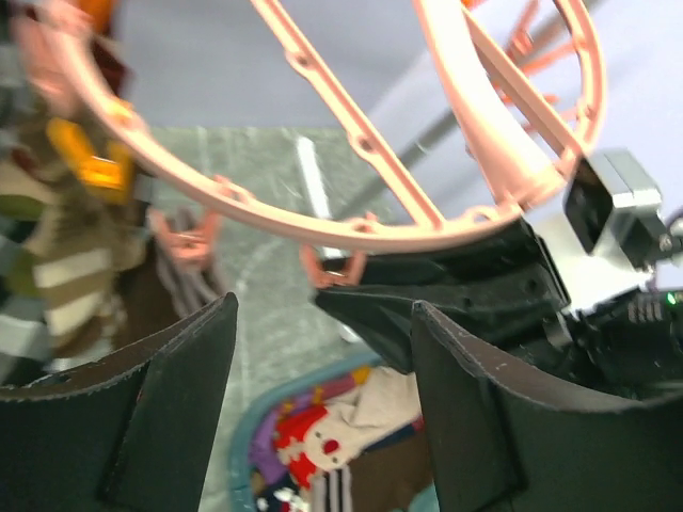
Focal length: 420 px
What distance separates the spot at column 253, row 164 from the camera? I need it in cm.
About 68.9 cm from the camera.

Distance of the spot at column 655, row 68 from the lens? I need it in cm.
52.2 cm.

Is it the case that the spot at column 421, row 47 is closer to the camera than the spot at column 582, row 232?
no

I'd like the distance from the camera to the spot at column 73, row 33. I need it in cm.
Approximately 17.2 cm.

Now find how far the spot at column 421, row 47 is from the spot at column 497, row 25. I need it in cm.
They're about 13.9 cm apart.

